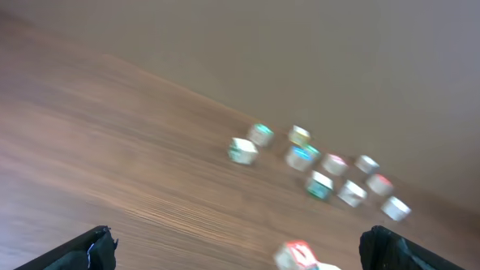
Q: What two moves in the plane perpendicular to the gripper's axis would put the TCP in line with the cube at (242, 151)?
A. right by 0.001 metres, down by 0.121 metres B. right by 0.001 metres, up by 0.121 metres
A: A
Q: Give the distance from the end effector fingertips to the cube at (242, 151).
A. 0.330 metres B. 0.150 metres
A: A
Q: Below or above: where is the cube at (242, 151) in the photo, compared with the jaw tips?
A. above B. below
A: A
